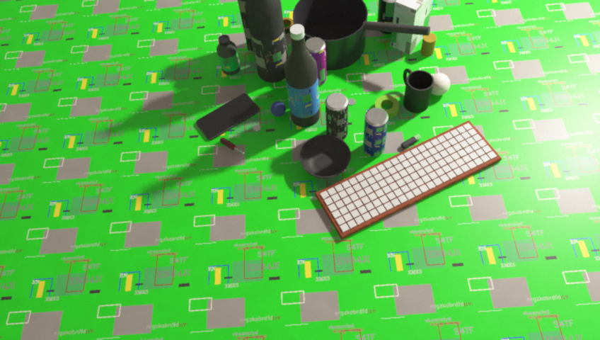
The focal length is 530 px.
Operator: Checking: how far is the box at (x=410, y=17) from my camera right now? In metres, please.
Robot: 1.36 metres.
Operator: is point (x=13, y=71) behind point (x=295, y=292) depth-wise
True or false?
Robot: True.
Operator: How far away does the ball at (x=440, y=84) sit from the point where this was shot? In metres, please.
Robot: 1.33 metres.
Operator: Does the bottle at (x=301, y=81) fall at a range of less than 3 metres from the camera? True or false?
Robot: True.
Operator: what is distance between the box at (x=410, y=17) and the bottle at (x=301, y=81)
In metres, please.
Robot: 0.37 metres.
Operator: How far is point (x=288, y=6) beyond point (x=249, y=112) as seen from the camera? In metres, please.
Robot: 0.21 metres.
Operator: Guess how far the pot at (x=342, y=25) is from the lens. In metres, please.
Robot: 1.53 metres.
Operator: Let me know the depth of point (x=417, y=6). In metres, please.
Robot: 1.33 metres.
